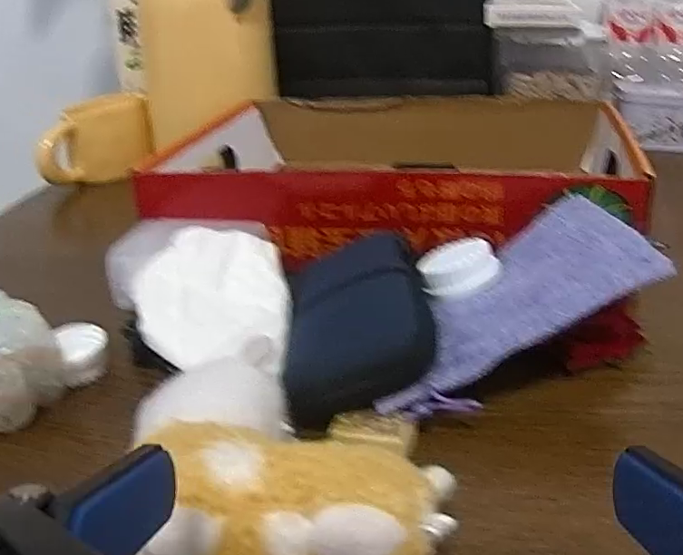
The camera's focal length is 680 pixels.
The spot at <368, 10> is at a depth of 70.3 centimeters.
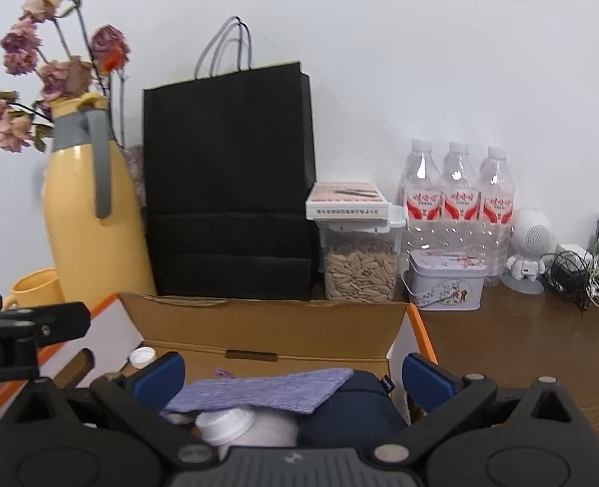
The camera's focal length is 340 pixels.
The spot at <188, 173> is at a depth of 45.6 centimeters.
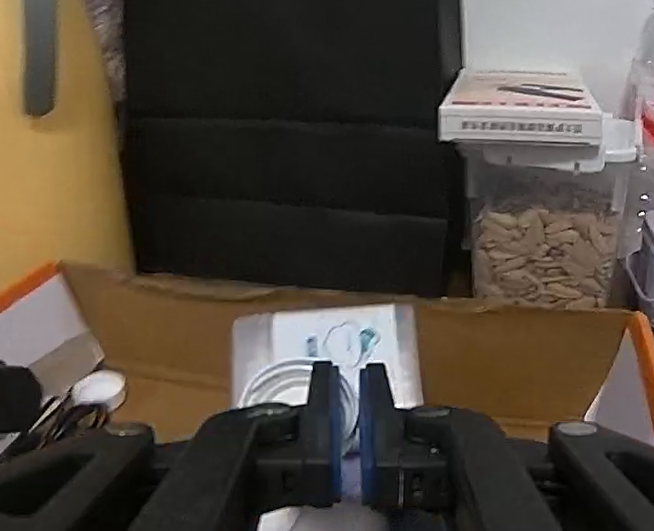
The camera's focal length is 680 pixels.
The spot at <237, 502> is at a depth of 7.8 centimeters.
